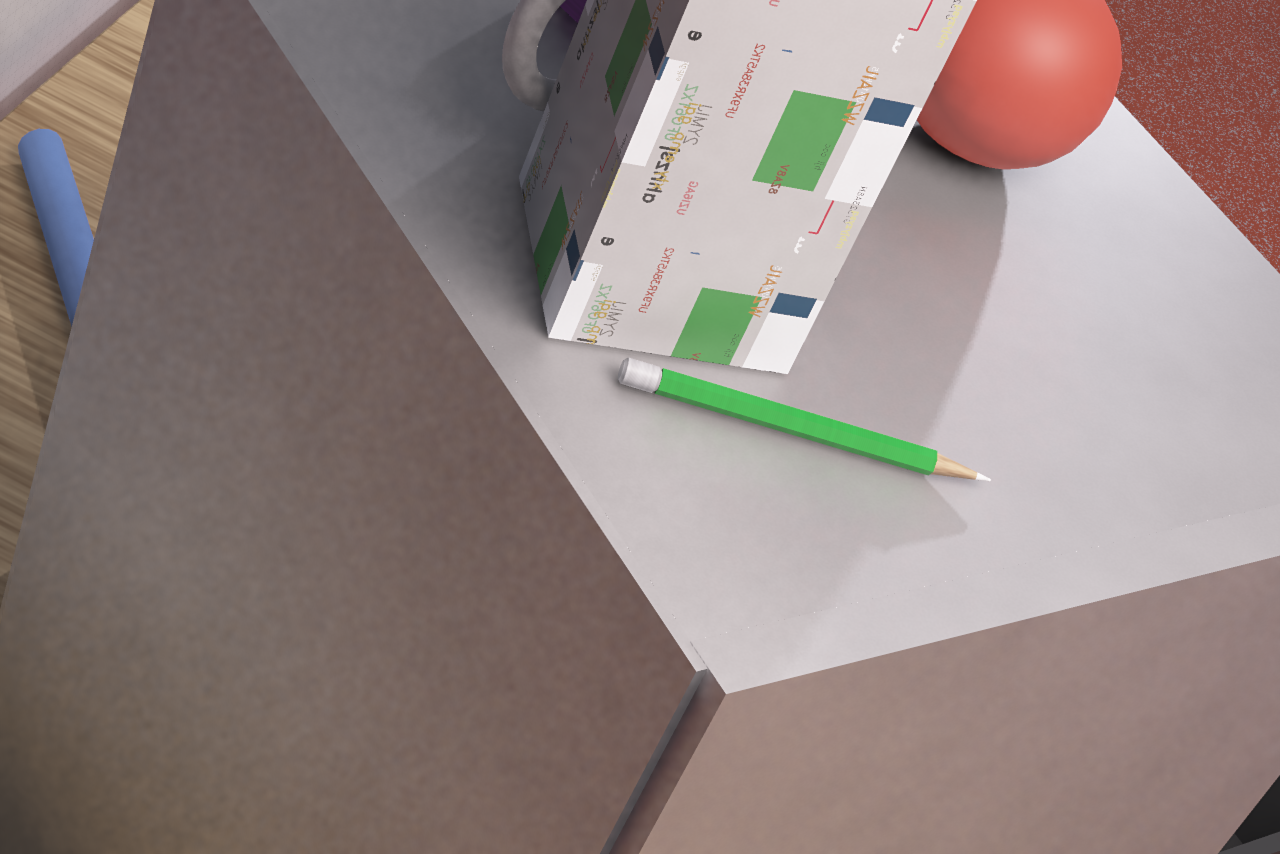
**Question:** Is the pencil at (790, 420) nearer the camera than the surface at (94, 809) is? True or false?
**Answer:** True.

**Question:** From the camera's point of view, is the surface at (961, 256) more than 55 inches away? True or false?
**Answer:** False.

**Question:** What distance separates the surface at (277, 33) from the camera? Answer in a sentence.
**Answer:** It's 30.3 inches away.

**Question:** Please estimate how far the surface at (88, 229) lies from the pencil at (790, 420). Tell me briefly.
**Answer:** Roughly 30.1 inches.

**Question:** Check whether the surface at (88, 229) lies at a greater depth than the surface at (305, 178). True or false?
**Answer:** True.

